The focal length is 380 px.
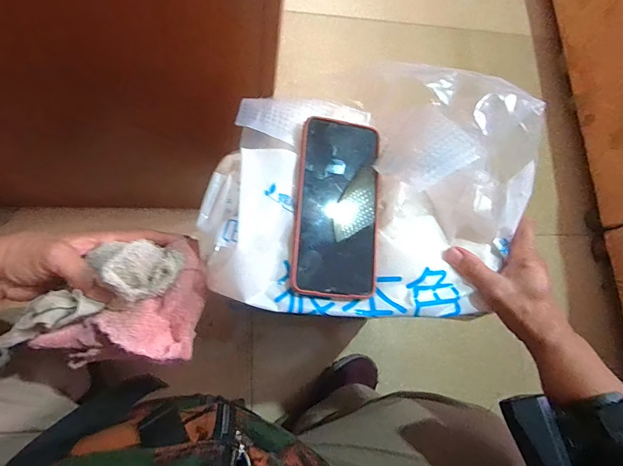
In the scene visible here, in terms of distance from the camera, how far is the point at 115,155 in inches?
29.07

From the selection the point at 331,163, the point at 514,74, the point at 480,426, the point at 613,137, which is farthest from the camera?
the point at 514,74

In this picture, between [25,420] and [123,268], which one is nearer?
[123,268]

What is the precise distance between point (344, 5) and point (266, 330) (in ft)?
2.82

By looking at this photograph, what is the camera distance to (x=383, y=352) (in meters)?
0.80

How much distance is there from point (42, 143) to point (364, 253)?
66.0 centimetres

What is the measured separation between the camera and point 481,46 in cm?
104.5

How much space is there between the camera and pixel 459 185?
352mm

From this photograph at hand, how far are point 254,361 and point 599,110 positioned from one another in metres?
1.01

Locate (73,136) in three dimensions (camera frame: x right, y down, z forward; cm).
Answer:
(-43.4, -17.5, 69.0)

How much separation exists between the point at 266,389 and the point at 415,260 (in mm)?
523

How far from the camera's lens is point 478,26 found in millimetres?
1056

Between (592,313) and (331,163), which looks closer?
(331,163)

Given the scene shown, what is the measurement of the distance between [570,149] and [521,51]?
30.3 centimetres

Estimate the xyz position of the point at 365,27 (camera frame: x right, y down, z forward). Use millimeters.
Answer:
(144, -546, 1007)

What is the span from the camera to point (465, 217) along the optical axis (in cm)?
36.8

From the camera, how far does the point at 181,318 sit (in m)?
0.34

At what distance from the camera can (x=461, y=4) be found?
42.51 inches

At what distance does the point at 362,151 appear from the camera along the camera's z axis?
0.37 meters

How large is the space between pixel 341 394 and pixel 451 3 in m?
1.08

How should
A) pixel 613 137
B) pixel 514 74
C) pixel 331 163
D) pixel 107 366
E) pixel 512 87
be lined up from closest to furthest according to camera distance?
pixel 512 87, pixel 331 163, pixel 107 366, pixel 613 137, pixel 514 74

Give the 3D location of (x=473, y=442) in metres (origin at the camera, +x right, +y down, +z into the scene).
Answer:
(0.169, 0.219, 0.396)

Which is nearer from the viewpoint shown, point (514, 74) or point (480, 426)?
point (480, 426)
